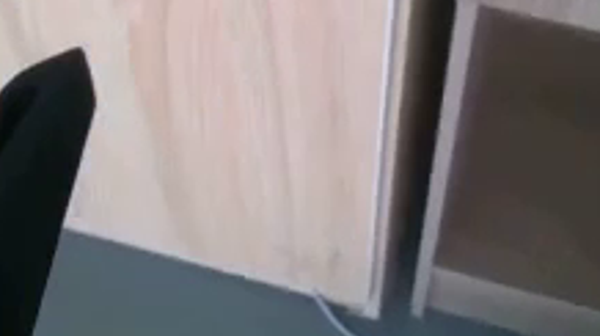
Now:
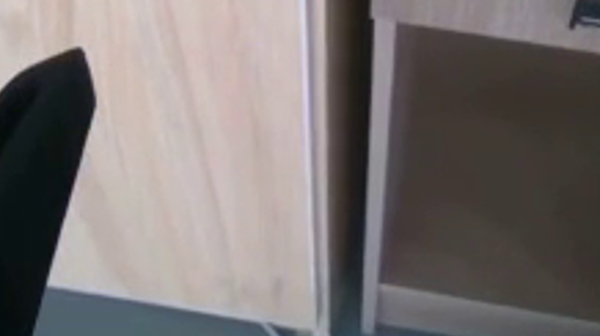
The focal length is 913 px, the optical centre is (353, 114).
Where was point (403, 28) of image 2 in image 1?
[484, 11]
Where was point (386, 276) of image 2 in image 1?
[440, 260]
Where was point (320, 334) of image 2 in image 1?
[371, 312]
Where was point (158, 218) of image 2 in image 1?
[229, 182]
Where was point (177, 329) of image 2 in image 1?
[233, 296]
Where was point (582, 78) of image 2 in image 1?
out of view
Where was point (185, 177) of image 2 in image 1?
[260, 143]
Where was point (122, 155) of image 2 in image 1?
[203, 116]
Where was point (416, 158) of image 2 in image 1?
[477, 150]
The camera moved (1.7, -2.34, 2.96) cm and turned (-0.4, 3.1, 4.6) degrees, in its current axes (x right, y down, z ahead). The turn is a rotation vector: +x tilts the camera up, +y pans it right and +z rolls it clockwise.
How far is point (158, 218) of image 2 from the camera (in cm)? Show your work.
Same point in image 1: (229, 182)
Lens distortion: small
Corrected for the turn = (229, 182) rotated by (0.4, -3.1, -4.6) degrees = (184, 188)
Parallax in y = 188 - 218 = -30 px
Pixels from centre = 188 - 114 = 74 px
Depth = (focal length * move down - pixels from centre * move ahead) / parallax = (913 * (-2.34) - 74 * 2.96) / (-30) = (-2136.42 - 219.04) / (-30) = -2355.46 / (-30) = 78.5 cm
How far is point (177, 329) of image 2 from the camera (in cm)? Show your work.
Same point in image 1: (233, 296)
Lens distortion: small
Corrected for the turn = (233, 296) rotated by (0.4, -3.1, -4.6) degrees = (197, 302)
Parallax in y = 302 - 329 = -27 px
Pixels from centre = 302 - 114 = 188 px
Depth = (focal length * move down - pixels from centre * move ahead) / parallax = (913 * (-2.34) - 188 * 2.96) / (-27) = (-2136.42 - 556.48) / (-27) = -2692.9 / (-27) = 99.7 cm
